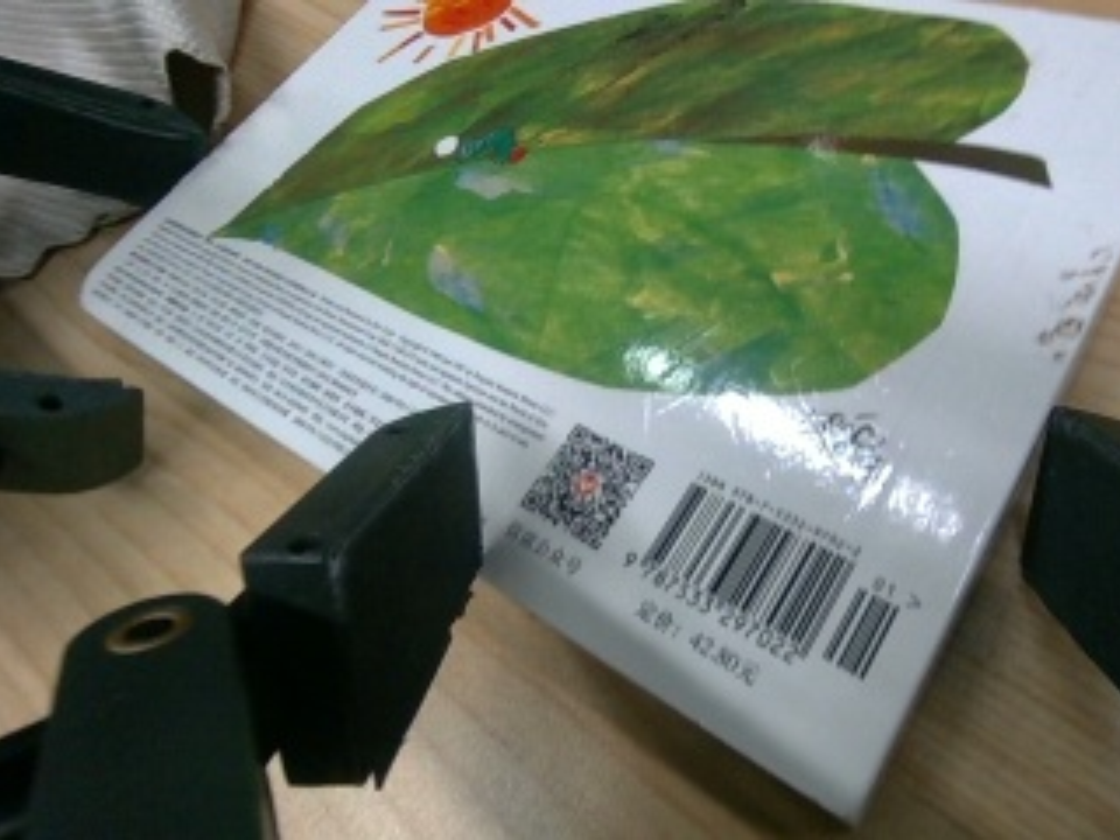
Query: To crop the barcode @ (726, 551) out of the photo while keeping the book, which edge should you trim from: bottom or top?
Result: bottom
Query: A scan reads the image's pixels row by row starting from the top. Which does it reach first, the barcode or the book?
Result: the book
